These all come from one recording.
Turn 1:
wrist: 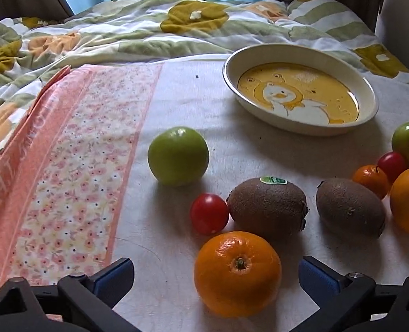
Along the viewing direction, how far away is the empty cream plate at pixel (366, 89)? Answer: 0.317 m
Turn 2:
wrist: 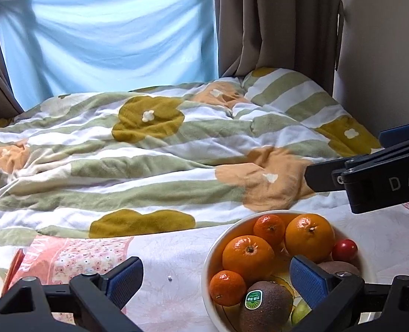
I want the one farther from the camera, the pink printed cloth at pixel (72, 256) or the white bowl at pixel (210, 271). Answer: The pink printed cloth
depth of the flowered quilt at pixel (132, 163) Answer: 0.781 m
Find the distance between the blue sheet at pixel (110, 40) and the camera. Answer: 1.278 m
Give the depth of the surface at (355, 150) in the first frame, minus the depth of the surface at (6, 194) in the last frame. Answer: -0.443 m
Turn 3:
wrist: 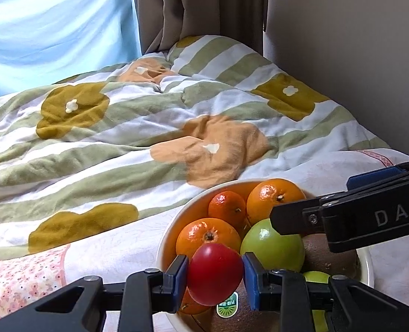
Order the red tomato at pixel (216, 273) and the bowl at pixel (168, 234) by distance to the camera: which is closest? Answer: The red tomato
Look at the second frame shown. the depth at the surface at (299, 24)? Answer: 1.169 m
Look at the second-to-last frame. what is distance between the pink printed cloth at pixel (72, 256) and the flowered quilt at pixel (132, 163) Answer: 0.457 m
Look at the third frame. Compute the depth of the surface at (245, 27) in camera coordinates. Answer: 1.270 m
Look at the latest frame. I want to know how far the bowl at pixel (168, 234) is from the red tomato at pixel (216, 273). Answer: 0.125 m
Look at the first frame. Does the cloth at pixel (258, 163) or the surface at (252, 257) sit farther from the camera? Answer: The cloth at pixel (258, 163)
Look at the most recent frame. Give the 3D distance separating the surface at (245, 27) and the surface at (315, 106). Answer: 0.745 m
